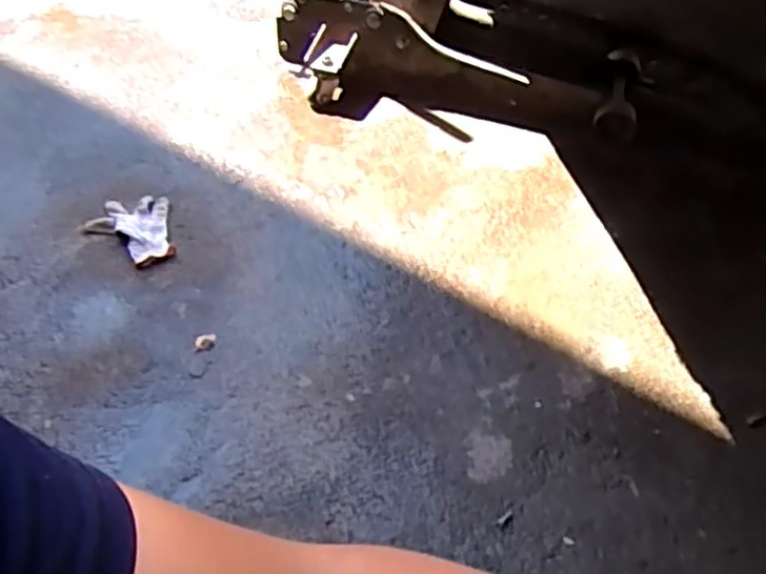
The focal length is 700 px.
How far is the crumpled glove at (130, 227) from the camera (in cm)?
116.5
